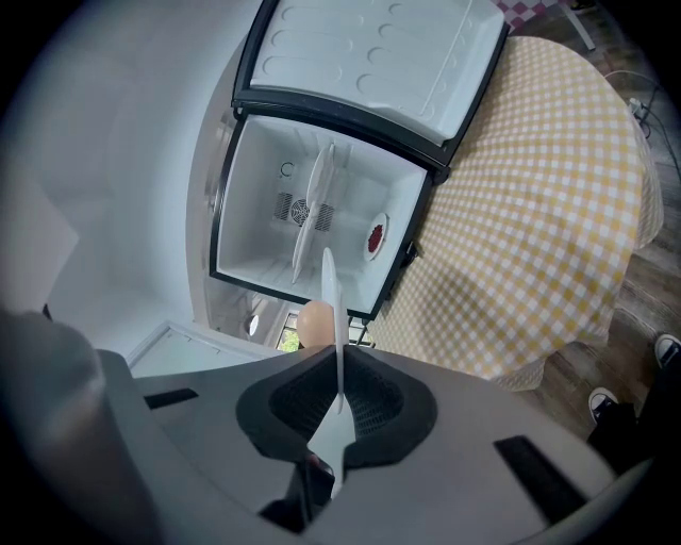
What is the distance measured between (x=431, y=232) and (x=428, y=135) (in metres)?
0.20

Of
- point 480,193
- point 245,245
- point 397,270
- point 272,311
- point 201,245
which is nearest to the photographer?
point 480,193

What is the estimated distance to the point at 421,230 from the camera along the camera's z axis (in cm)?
37.1

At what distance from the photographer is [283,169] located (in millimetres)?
462

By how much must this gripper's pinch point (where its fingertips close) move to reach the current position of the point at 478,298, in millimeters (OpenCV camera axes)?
(204, -12, 86)

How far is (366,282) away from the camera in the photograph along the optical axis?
48.4 cm

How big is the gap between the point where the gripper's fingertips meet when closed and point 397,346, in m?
0.32

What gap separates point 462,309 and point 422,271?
136 millimetres

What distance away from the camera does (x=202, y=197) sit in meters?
1.08

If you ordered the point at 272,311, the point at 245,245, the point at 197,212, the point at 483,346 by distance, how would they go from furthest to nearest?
the point at 272,311 → the point at 197,212 → the point at 245,245 → the point at 483,346

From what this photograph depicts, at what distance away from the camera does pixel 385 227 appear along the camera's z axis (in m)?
0.43

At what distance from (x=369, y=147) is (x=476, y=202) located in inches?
9.17

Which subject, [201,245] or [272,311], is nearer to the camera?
[201,245]

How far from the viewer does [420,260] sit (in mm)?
356

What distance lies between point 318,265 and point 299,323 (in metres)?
0.44

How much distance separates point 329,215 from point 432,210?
0.32 metres

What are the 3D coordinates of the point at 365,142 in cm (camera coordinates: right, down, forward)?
(4.7, -26.4, 27.9)

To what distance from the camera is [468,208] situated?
23.4 centimetres

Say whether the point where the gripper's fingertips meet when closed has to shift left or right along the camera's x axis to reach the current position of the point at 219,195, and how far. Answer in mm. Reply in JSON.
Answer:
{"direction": "left", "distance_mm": 270}

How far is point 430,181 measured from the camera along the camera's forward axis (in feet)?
1.02

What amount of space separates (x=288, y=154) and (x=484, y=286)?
0.59 meters

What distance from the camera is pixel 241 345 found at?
133.9cm

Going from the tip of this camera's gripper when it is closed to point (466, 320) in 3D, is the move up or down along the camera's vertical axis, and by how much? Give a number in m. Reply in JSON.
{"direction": "down", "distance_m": 0.023}

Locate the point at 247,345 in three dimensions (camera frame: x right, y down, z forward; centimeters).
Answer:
(-93.4, 73.9, 136.8)

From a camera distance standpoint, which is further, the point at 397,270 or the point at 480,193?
the point at 397,270

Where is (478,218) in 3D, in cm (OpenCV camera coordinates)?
(22.2, -8.4, 21.2)

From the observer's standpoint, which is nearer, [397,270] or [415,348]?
[415,348]
